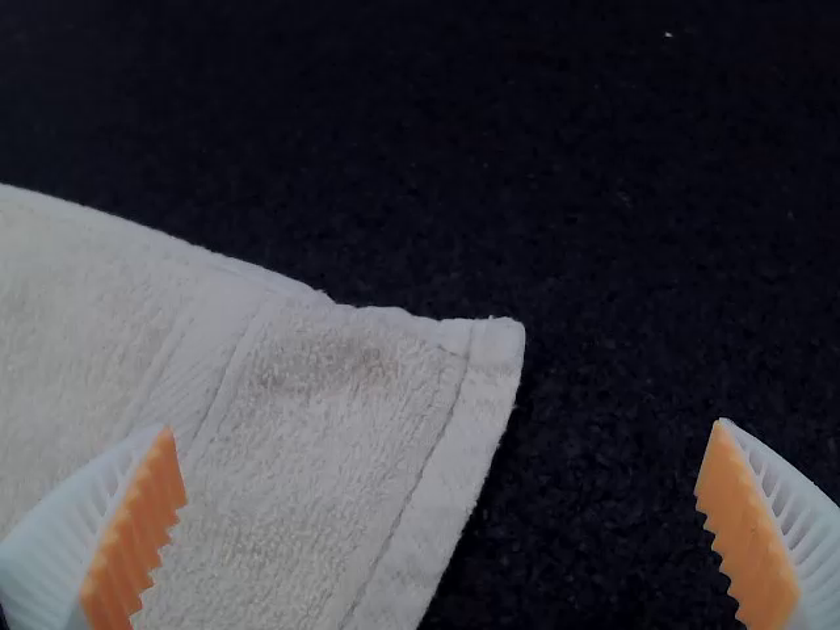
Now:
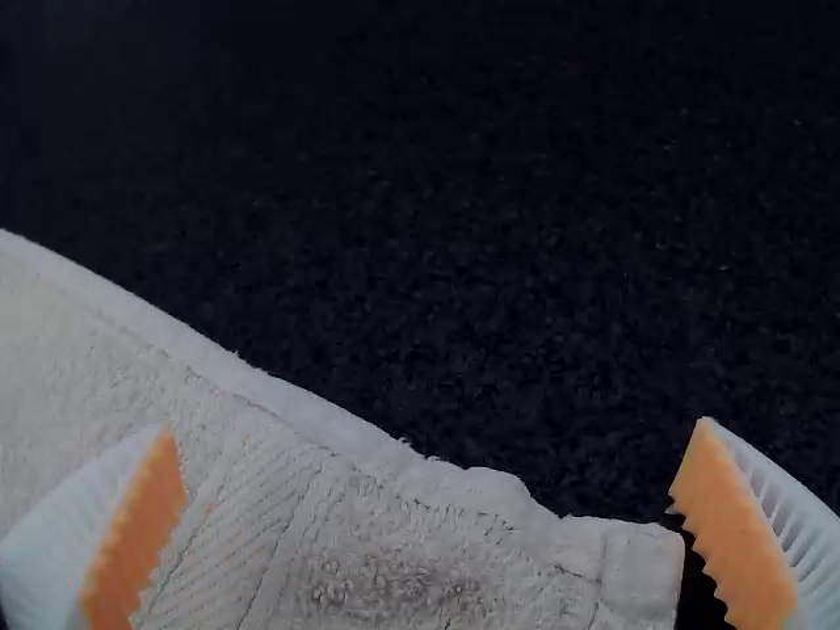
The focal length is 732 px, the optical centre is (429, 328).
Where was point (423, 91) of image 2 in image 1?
[322, 71]
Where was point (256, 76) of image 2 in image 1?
[195, 62]
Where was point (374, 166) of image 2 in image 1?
[289, 121]
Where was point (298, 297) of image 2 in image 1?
[239, 205]
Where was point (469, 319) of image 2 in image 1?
[357, 211]
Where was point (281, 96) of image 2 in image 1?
[216, 76]
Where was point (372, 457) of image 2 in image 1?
[296, 294]
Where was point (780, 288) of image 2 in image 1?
[571, 185]
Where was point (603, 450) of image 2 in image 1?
[449, 282]
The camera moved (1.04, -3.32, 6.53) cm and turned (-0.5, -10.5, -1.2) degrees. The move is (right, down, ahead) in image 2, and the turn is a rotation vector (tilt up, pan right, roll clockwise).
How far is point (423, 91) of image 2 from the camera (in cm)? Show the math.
In image 1: (322, 71)
Lens distortion: too large to triangulate
Depth ≈ 17.6 cm
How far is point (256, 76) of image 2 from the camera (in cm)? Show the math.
In image 1: (195, 62)
Lens distortion: too large to triangulate
Depth ≈ 20.2 cm
